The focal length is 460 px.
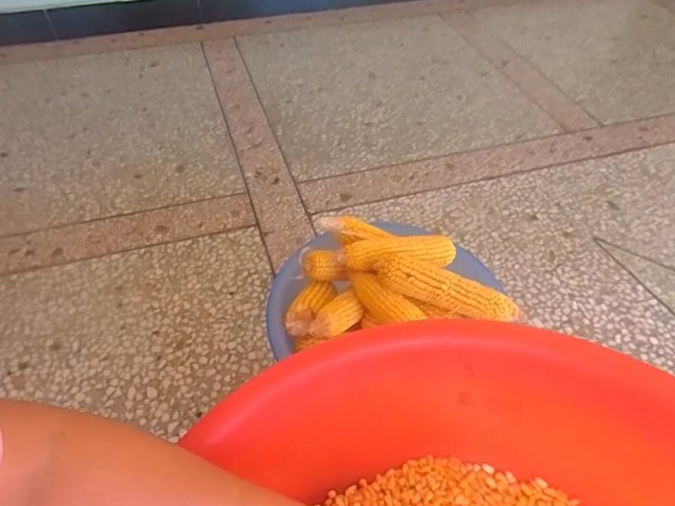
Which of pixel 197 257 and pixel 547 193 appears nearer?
pixel 197 257

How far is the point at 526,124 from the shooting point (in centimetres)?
167.5

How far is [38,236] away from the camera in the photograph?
1337 millimetres

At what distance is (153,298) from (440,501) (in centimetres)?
90.1

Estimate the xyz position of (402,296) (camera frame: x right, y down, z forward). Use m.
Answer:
(0.095, 0.064, 0.672)

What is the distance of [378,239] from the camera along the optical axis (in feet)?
2.374

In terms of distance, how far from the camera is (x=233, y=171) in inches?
59.75

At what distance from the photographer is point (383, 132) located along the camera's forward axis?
1662 mm

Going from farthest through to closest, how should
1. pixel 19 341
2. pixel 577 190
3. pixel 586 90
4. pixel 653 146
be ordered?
pixel 586 90 → pixel 653 146 → pixel 577 190 → pixel 19 341

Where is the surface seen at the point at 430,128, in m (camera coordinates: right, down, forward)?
(0.333, -0.446, 1.672)

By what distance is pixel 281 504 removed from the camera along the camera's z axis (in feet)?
1.057

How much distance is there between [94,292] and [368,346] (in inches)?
39.44

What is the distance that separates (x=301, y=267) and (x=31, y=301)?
84.1 cm

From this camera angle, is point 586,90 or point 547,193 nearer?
point 547,193

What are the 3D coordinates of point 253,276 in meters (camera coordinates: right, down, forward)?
(-0.218, 0.062, 1.173)

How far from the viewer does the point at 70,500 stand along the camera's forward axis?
0.292 meters

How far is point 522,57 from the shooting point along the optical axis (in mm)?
2043

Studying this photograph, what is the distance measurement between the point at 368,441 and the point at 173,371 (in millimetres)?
665

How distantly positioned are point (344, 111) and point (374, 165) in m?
0.360

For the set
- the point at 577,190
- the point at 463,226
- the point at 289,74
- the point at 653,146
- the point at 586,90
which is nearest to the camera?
the point at 463,226

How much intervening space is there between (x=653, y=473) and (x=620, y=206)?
1.241 meters

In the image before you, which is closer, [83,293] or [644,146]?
[83,293]

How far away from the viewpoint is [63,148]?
171.6 cm
